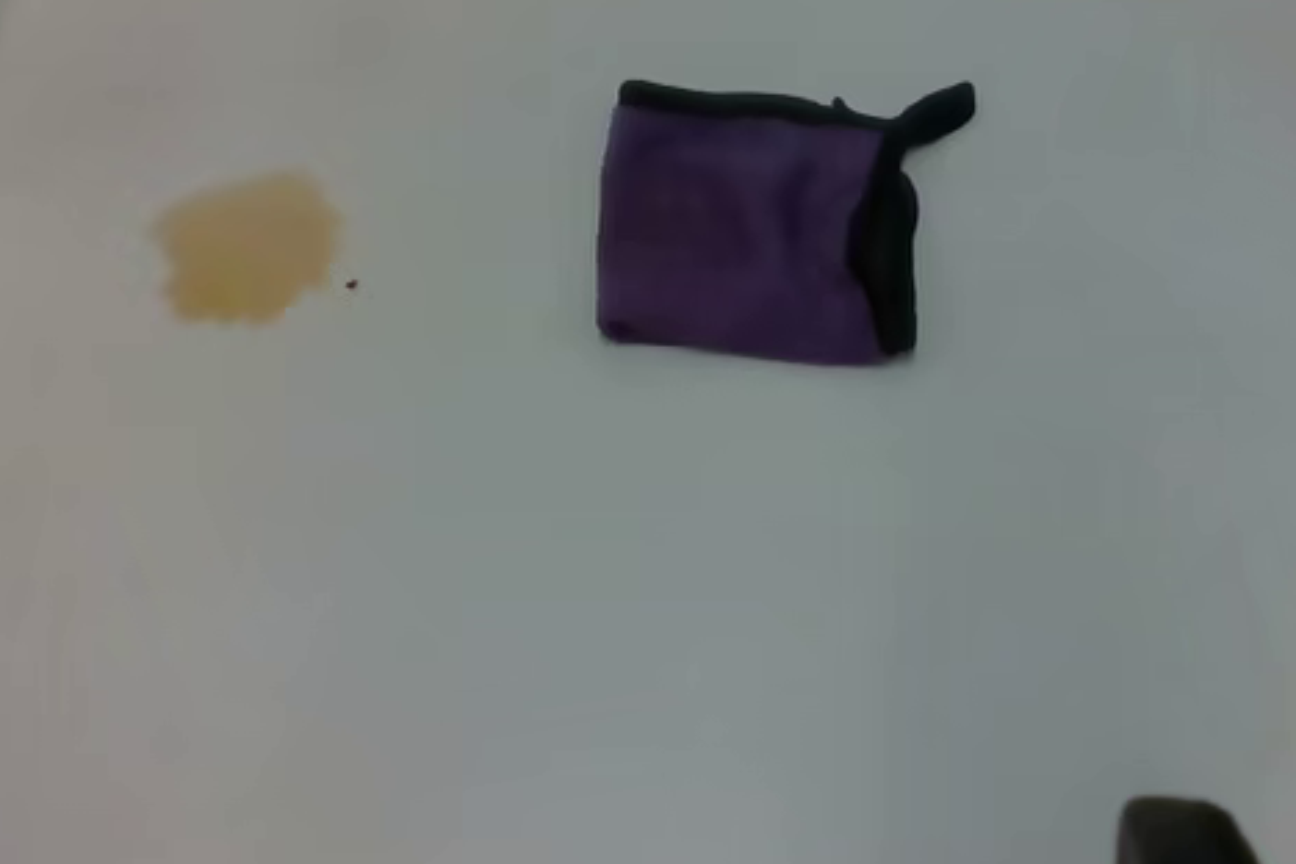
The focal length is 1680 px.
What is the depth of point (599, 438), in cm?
56.6
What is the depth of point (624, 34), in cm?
66.0
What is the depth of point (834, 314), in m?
0.586
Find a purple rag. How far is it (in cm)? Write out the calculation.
Location: (757, 211)
Edges: (602, 221), (915, 224)
Span in the image = √((915 − 602)² + (224 − 221)²) = 313 px
Real span ≈ 11.3 cm
Distance from the camera = focal length × real span ÷ span in the image = 1680 × 11.3 ÷ 313 = 60.7 cm
